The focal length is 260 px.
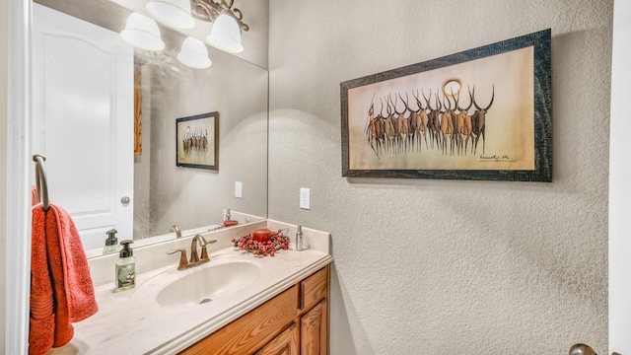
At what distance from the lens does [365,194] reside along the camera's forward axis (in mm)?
1246

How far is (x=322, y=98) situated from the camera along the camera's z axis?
138cm

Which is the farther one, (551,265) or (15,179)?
(551,265)

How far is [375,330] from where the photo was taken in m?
1.23

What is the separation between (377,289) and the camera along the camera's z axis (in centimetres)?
123

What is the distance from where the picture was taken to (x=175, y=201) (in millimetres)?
1270

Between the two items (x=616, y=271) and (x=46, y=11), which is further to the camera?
(x=46, y=11)

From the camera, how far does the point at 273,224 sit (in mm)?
1629

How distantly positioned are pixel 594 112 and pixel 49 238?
1.49 meters

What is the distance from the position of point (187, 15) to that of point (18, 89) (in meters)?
0.97

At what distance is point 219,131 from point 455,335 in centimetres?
148

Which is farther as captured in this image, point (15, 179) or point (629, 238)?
point (629, 238)

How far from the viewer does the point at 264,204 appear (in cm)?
165

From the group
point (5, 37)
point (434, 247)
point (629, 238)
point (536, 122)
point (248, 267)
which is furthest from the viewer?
point (248, 267)

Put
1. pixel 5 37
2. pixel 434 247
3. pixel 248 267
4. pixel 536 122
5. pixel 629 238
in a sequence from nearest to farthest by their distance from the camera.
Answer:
1. pixel 5 37
2. pixel 629 238
3. pixel 536 122
4. pixel 434 247
5. pixel 248 267

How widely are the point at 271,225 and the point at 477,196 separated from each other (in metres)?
1.14

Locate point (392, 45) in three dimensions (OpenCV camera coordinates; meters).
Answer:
(0.34, -0.59, 1.15)

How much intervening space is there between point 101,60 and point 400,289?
5.09 feet

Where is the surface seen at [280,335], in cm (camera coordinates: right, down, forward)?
(-14, 65, 106)

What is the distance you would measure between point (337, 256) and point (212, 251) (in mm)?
671

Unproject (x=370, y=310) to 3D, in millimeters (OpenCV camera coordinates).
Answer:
(264, 641, 1250)

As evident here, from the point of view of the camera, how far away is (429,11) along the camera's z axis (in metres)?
1.06

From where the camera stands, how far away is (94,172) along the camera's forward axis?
1.01 m
